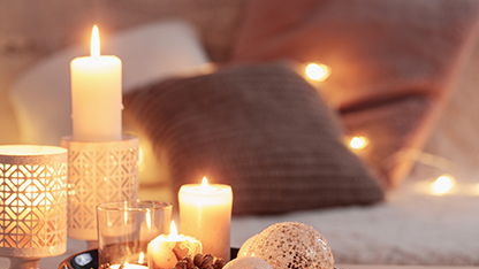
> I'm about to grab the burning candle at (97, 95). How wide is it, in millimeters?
61 millimeters
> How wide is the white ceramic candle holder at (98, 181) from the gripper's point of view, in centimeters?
9.1 centimeters
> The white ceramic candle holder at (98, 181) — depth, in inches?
44.6 inches
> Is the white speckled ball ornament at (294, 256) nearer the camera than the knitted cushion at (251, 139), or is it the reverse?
the white speckled ball ornament
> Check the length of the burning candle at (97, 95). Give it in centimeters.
14.1 centimeters
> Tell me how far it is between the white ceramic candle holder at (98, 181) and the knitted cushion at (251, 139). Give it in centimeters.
48.6 centimeters
